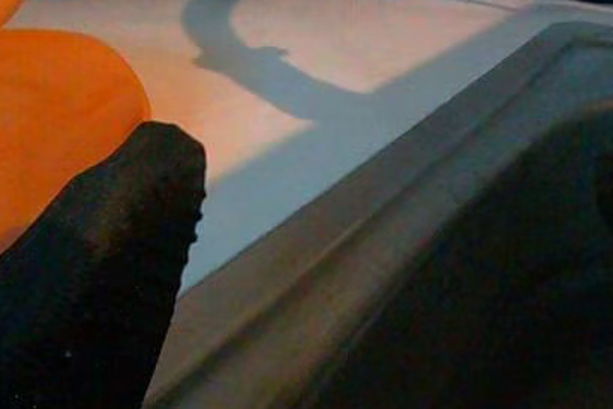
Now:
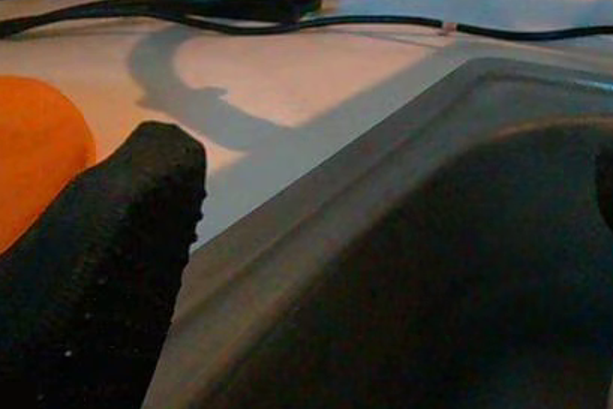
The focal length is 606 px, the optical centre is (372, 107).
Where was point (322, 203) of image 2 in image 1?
[402, 182]
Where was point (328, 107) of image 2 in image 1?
[400, 72]
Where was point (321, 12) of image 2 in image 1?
out of view
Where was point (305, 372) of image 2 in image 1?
[384, 381]
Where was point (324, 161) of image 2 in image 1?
[400, 133]
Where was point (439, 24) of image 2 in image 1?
out of view
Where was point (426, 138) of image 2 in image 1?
[512, 111]
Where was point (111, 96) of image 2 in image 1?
[165, 54]
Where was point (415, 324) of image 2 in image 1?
[498, 320]
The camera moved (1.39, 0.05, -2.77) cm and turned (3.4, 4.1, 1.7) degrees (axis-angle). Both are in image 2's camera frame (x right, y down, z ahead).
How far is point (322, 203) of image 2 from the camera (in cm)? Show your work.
Same point in image 1: (402, 182)
Lens distortion: small
With the camera's turn undone = (402, 182) rotated by (-3.4, -4.1, -1.7) degrees = (361, 218)
Parallax in x = 361 − 322 = 39 px
Pixels from centre = 361 − 372 = -11 px
Depth = (focal length × move right − pixels from centre × move ahead) / parallax = (606 × 1.39 − (-11) × (-2.77)) / 39 = (842.34 − 30.47) / 39 = 811.87 / 39 = 20.8 cm
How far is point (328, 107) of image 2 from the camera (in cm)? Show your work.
Same point in image 1: (400, 72)
Lens distortion: small
With the camera's turn undone = (400, 72) rotated by (-3.4, -4.1, -1.7) degrees = (356, 108)
Parallax in x = 356 − 328 = 28 px
Pixels from centre = 356 − 372 = -16 px
Depth = (focal length × move right − pixels from centre × move ahead) / parallax = (606 × 1.39 − (-16) × (-2.77)) / 28 = (842.34 − 44.32) / 28 = 798.02 / 28 = 28.5 cm
